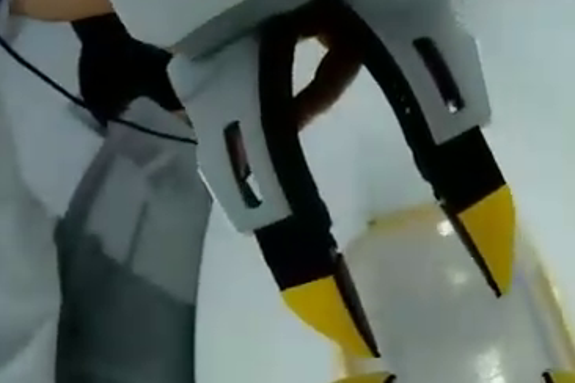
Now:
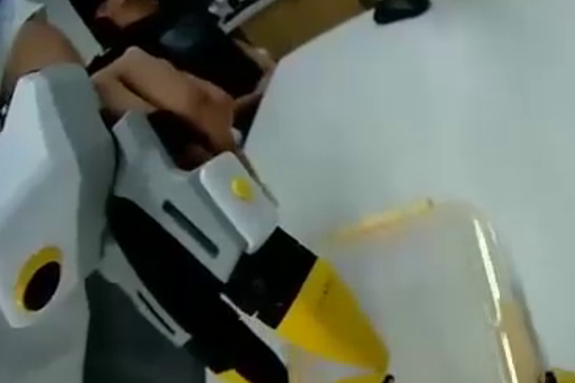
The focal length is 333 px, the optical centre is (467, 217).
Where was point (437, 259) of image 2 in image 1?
[452, 258]
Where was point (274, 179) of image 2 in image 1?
hidden
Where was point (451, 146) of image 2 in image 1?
hidden
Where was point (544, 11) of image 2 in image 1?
[534, 40]
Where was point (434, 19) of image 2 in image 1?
hidden
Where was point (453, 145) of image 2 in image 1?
hidden
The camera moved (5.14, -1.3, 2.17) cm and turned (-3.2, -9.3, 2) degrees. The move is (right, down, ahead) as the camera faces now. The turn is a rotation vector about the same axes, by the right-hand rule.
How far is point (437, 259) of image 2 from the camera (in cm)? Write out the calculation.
Same point in image 1: (452, 258)
Lens distortion: small
Corrected for the turn = (452, 258) rotated by (3.2, 9.3, -2) degrees = (507, 239)
Parallax in x = 507 - 437 = 70 px
Pixels from centre = 507 - 467 = 40 px
Depth = (focal length × move right - pixels from centre × move ahead) / parallax = (333 × 5.14 - 40 × 2.17) / 70 = (1711.62 - 86.8) / 70 = 1624.82 / 70 = 23.2 cm
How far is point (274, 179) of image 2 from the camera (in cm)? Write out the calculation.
Same point in image 1: hidden, so can't triangulate
Depth ≈ 33.5 cm
